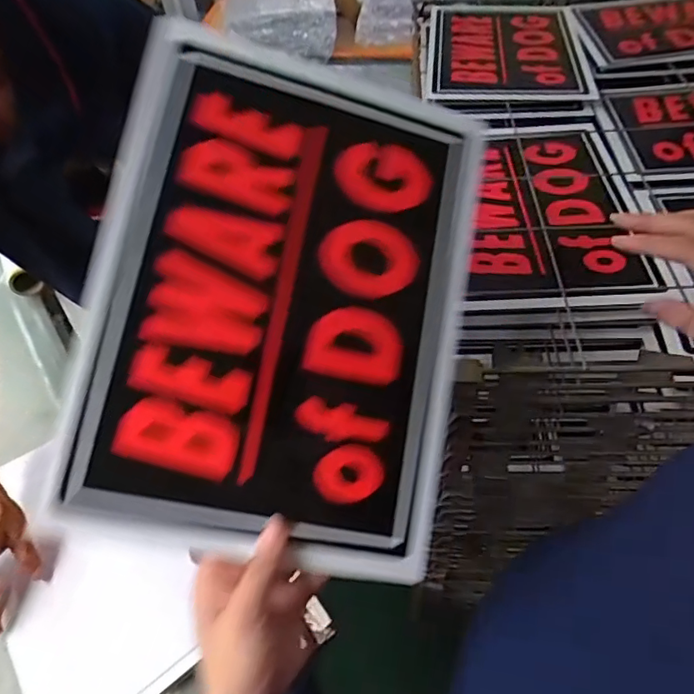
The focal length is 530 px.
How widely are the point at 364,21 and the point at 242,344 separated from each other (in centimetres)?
175.6

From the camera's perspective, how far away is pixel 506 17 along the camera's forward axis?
944 mm

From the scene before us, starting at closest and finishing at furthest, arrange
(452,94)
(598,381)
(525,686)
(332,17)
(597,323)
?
(525,686)
(598,381)
(597,323)
(452,94)
(332,17)

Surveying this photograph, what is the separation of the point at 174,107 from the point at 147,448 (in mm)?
231

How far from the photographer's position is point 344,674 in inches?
48.90

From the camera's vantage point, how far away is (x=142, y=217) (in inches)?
13.78

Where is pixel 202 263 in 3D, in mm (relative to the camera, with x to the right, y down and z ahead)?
(-98, -56, 358)

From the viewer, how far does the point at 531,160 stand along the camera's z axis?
0.72 m

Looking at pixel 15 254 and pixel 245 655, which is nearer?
pixel 245 655

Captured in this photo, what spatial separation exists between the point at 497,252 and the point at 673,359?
8.73 inches

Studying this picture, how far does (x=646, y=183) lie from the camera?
2.161 ft

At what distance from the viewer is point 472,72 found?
0.85 meters

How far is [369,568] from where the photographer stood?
356mm

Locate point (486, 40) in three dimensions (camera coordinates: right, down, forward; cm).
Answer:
(24.1, -52.8, 91.0)

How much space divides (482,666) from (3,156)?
0.67 m

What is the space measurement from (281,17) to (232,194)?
1653mm

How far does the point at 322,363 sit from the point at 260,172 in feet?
0.46

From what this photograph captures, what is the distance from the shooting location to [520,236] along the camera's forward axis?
61.1 centimetres

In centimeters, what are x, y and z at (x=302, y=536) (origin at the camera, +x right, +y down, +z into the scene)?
(-3.0, 12.7, 35.3)

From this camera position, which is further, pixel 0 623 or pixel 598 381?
pixel 0 623

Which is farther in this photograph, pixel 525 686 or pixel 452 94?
pixel 452 94

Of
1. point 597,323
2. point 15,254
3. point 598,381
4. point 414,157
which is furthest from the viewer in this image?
point 15,254

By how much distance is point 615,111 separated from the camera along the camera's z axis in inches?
30.62
